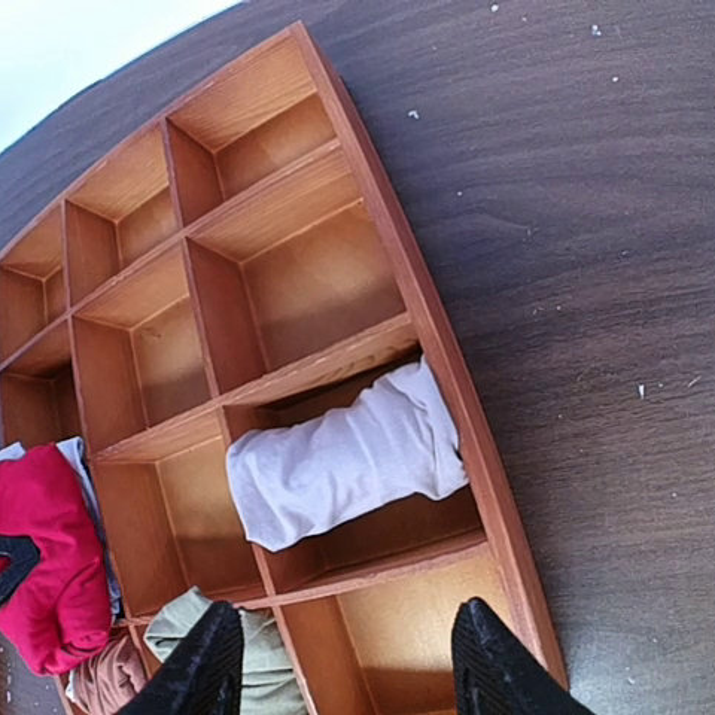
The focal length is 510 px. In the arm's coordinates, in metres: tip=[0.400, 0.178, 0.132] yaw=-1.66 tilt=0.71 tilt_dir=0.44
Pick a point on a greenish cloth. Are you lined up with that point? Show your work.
Greenish cloth: at (270, 688)
Going straight down, the gripper lands at: (433, 556)
Gap right in the picture ≈ -0.079 m
Gap up in the picture ≈ -0.074 m
Picture right, in the arm's axes = (cos(yaw), sin(yaw)) = (cos(-1.66), sin(-1.66)) = (-0.089, -0.996)
Picture up, in the arm's axes = (-sin(yaw), cos(yaw)) = (0.996, -0.089)
Move = gap right · picture right + gap up · picture up = -0.079 · (-0.089, -0.996) + (-0.074) · (0.996, -0.089) = (-0.067, 0.085) m
New position = tip + move = (0.400, 0.178) + (-0.067, 0.085) = (0.333, 0.263) m
Distance to move = √((-0.067)² + 0.085²) = 0.108 m
Lined up (within 0.02 m)? 0.108 ≥ 0.02, so no
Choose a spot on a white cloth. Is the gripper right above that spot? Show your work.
White cloth: at (313, 475)
Going straight down, the gripper lands at: (433, 556)
Gap right in the picture ≈ -0.043 m
Gap up in the picture ≈ 0.027 m
Picture right, in the arm's axes = (cos(yaw), sin(yaw)) = (cos(-1.66), sin(-1.66)) = (-0.089, -0.996)
Picture up, in the arm's axes = (-sin(yaw), cos(yaw)) = (0.996, -0.089)
Move = gap right · picture right + gap up · picture up = -0.043 · (-0.089, -0.996) + 0.027 · (0.996, -0.089) = (0.031, 0.040) m
New position = tip + move = (0.400, 0.178) + (0.031, 0.040) = (0.431, 0.218) m
Distance to move = √(0.031² + 0.040²) = 0.051 m
Lined up (within 0.02 m)? 0.051 ≥ 0.02, so no
